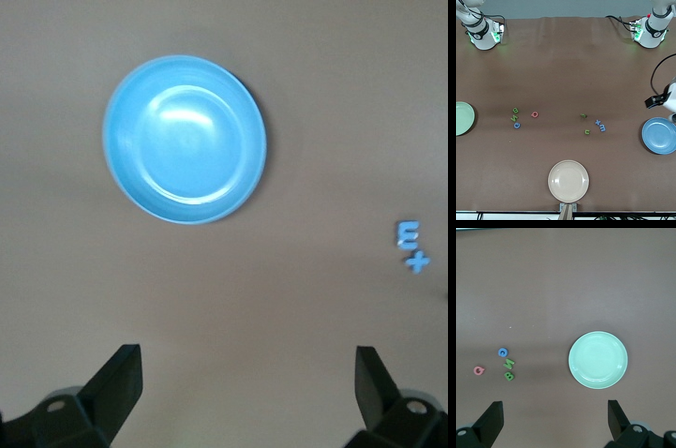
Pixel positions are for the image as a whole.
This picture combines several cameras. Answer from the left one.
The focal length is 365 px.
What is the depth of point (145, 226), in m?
0.493
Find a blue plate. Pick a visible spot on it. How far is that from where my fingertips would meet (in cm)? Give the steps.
Where the fingertips would meet: pixel (248, 366), depth ≈ 16.4 cm
Blue plate: pixel (185, 139), depth ≈ 45.4 cm
Forward = object depth - fingertip depth = 45.4 - 16.4 = 29.0 cm
Right of the fingertips ≈ -9.6 cm
Down from the fingertips ≈ -17.3 cm
Straight-line distance = sqrt(forward^2 + right^2 + down^2) = sqrt(29.0^2 + (-9.6)^2 + (-17.3)^2) = 35.1 cm
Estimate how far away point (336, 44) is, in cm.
42.2
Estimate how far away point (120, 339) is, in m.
0.539
